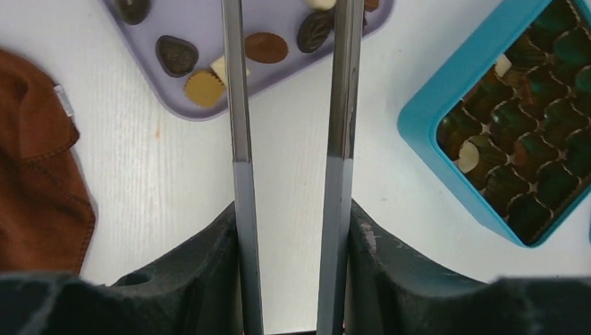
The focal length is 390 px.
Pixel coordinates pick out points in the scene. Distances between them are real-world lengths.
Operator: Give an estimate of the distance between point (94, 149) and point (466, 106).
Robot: About 31.8 cm.
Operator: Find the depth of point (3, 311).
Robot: The depth is 3.3 cm.
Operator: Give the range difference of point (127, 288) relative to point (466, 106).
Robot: Just about -27.6 cm.
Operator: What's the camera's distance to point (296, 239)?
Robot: Its depth is about 37.6 cm.
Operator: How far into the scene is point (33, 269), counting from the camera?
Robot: It's about 29.7 cm away.
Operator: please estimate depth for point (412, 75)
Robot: Somewhere near 36.1 cm.
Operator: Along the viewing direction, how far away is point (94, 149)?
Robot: Roughly 31.3 cm from the viewpoint.
